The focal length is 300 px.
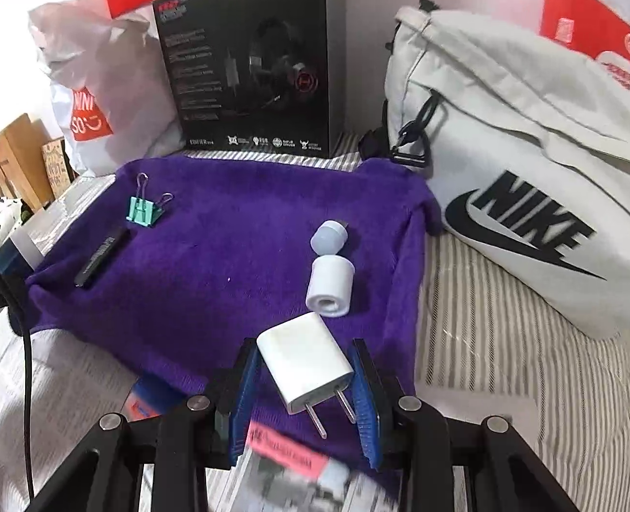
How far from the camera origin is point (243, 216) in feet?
0.894

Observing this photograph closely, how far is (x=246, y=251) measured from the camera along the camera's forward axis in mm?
243

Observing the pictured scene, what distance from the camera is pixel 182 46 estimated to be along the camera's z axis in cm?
26.4

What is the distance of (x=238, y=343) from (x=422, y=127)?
0.205 meters

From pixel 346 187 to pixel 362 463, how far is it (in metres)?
0.215

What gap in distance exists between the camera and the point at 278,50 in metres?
0.256

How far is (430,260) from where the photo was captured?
0.239 metres

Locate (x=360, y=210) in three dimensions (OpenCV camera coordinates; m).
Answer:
(0.040, -0.040, 0.256)

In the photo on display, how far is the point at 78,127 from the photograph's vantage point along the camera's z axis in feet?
0.918

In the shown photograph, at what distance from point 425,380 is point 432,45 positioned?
24.2 centimetres

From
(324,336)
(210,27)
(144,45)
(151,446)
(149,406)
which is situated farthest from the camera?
(144,45)

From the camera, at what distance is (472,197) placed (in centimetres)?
20.2

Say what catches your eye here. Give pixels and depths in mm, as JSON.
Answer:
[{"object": "pale cap", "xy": [329, 238], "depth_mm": 223}, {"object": "white plug adapter", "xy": [305, 368], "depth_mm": 100}, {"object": "black stick", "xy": [101, 257], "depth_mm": 233}, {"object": "white roll", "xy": [330, 291], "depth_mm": 182}]

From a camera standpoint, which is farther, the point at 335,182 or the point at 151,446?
the point at 335,182

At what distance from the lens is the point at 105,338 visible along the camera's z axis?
15.2 centimetres

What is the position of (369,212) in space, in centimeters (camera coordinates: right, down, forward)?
(4.7, -3.8, 25.2)

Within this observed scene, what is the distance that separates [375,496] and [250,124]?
383 millimetres

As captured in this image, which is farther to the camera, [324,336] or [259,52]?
[259,52]
